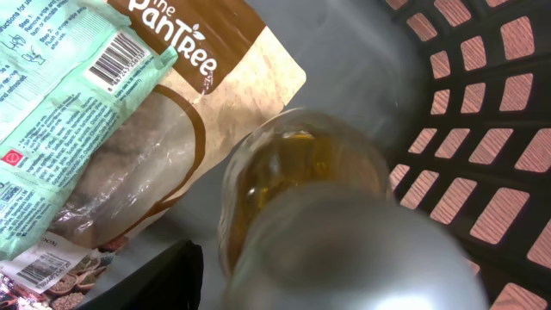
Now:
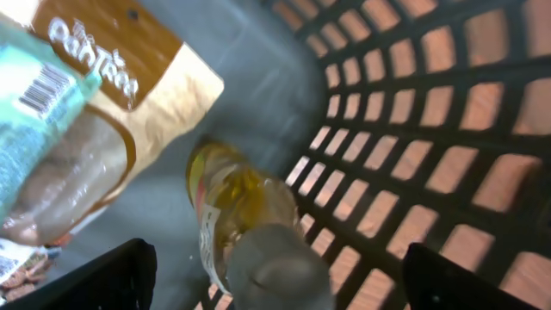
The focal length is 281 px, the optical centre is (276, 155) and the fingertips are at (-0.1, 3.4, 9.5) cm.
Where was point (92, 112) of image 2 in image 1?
[163, 93]
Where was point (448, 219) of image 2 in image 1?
out of view
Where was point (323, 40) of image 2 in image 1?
[432, 17]
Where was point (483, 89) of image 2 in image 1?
out of view
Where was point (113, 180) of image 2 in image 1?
[177, 178]
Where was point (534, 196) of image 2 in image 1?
out of view
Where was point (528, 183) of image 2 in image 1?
out of view
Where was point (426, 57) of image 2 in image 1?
out of view
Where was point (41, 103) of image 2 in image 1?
[112, 74]
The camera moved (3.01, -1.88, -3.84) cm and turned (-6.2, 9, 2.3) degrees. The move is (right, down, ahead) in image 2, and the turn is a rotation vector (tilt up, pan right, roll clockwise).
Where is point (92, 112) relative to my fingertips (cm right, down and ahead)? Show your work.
Same point in image 1: (163, 93)
Lens distortion: small
With the camera's turn undone = (163, 93) rotated by (6.2, -9, -2.3) degrees = (100, 60)
Disparity in y = 60 - 112 = -52 px
Pixels from centre = 60 - 155 = -95 px
Depth = (focal length * move down - pixels from centre * move ahead) / disparity = (281 * (-1.88) - (-95) * (-3.84)) / (-52) = (-528.28 - 364.8) / (-52) = -893.08 / (-52) = 17.2 cm
Right of the camera ~ -11.4 cm
Down from the camera ~ -2.7 cm
From the fingertips = (right, down, depth) - fingertips = (-11.4, -2.7, 17.2) - (-0.1, 3.4, 9.5) = (-11.3, -6.1, 7.7) cm
Is that point where the fingertips would close? no
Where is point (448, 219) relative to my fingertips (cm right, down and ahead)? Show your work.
Same point in image 1: out of view, so can't triangulate
Depth ~ 12.1 cm
Right of the camera = (x - centre x) * depth / focal length = (448 - 276) * 12.1 / 281 = 7.4 cm
Down from the camera = (y - centre y) * depth / focal length = (219 - 155) * 12.1 / 281 = 2.8 cm
From the fingertips = (right, down, depth) - fingertips = (7.4, 2.8, 12.1) - (-0.1, 3.4, 9.5) = (7.5, -0.6, 2.6) cm
Is that point where the fingertips would close? no
